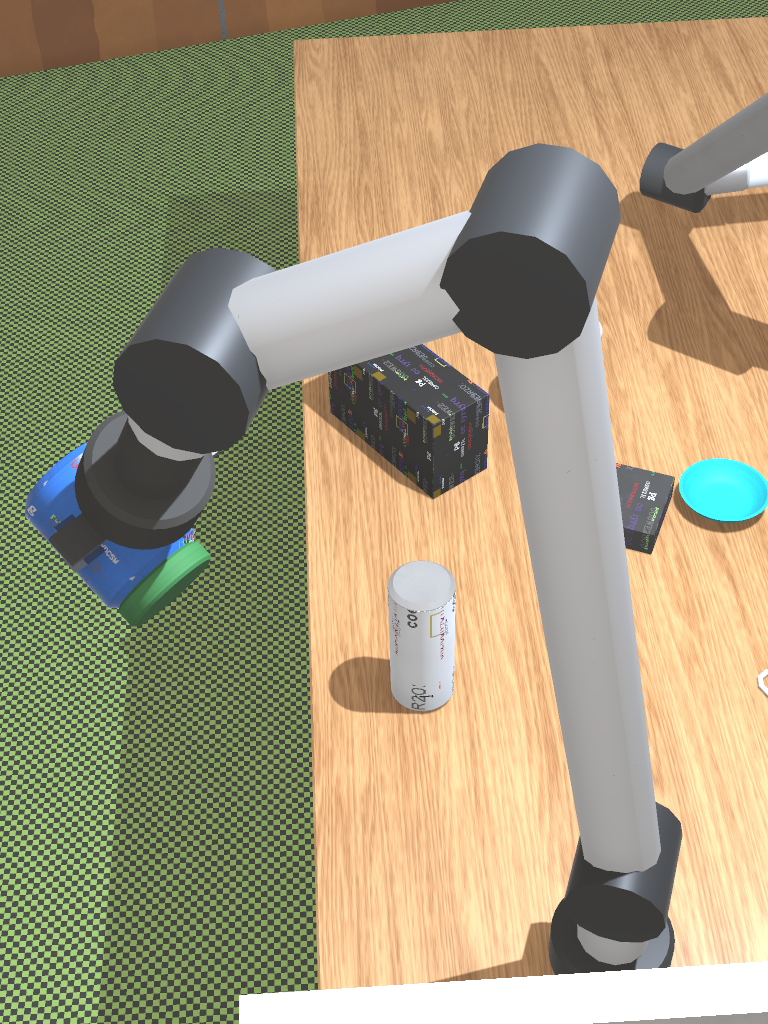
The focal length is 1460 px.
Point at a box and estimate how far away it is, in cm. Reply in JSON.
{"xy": [416, 416], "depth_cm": 134.3}
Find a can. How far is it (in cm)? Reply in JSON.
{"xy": [422, 634], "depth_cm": 114.1}
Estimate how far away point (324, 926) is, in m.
1.077
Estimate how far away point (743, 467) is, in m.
1.388
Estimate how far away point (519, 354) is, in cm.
65.0
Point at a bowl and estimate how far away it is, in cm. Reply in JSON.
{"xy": [724, 490], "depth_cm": 138.6}
